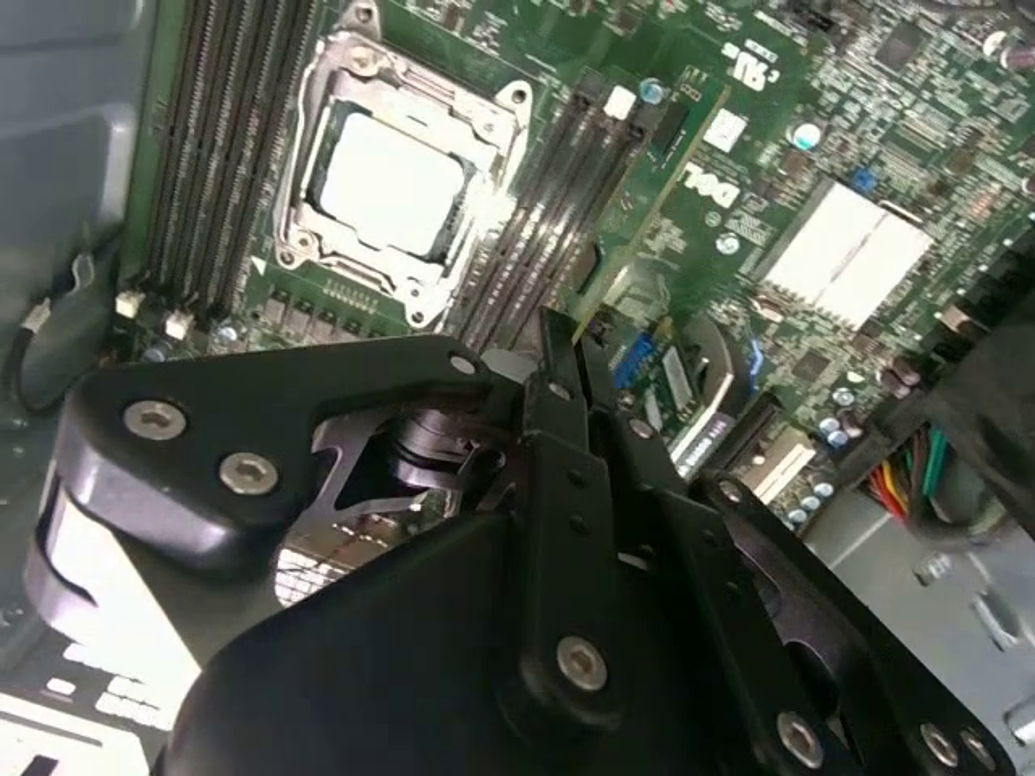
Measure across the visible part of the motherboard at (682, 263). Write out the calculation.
Real size ≈ 33.8 cm
Edges: (123, 263), (995, 263)
Size in the image = 995 - 123 = 872 px
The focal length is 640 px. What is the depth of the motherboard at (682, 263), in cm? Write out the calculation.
Distance = focal length · real size / size in the image = 640 · 33.8 / 872 = 24.8 cm
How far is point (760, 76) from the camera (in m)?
0.209
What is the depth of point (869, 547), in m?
0.270
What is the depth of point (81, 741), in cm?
19.8
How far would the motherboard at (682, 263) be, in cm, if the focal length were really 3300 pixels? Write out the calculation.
Distance = focal length · real size / size in the image = 3300 · 33.8 / 872 = 127.9 cm
